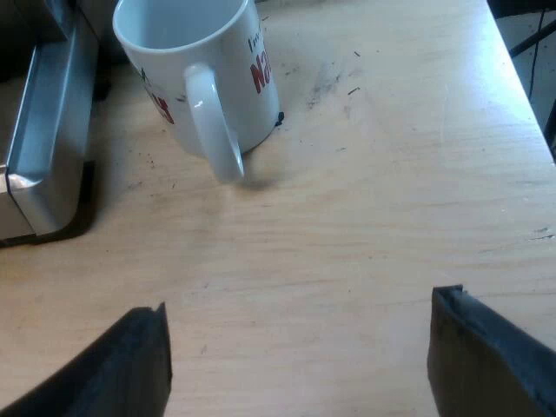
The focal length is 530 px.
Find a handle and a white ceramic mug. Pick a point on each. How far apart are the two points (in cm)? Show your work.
Handle: pixel (215, 126), depth ≈ 28.4 cm
White ceramic mug: pixel (187, 73), depth ≈ 29.5 cm
Gap across the image ≈ 3.6 cm
Depth gap = 29.5 - 28.4 = 1.1 cm
Total distance = sqrt(gap across the image^2 + depth gap^2) = sqrt(3.6^2 + 1.1^2) = 3.8 cm
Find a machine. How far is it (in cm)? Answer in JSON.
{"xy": [43, 138], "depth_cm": 33.1}
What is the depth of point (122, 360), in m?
0.091
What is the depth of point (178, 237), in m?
0.337
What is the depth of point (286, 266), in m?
0.313
